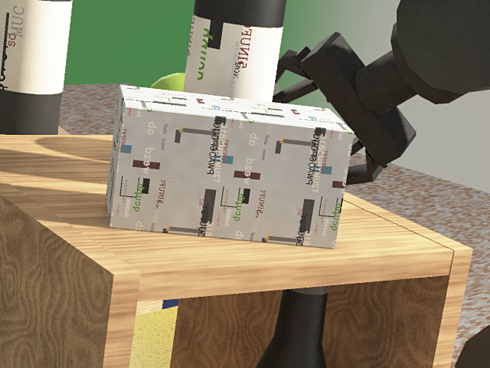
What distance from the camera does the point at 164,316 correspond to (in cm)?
135.5

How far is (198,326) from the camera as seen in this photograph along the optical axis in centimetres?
100.5

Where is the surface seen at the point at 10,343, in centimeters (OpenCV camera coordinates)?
(-14.1, 9.6, 72.8)

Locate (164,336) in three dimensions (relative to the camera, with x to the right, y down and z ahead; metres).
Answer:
(-0.086, 0.162, 1.294)

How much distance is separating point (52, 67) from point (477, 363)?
0.426 meters

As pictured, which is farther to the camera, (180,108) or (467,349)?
(467,349)

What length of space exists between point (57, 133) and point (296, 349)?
336mm

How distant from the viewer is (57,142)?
35.23 inches

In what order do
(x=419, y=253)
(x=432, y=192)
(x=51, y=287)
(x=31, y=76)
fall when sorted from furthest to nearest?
(x=432, y=192) → (x=31, y=76) → (x=419, y=253) → (x=51, y=287)

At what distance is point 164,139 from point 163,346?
0.606 metres

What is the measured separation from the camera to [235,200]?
0.708 metres

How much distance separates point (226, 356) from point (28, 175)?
10.35 inches

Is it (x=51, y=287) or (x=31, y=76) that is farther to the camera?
(x=31, y=76)

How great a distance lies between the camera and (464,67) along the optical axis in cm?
93.8

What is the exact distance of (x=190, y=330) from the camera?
1.016 meters

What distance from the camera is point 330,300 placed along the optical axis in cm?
86.2

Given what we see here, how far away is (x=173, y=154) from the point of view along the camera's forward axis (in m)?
0.696
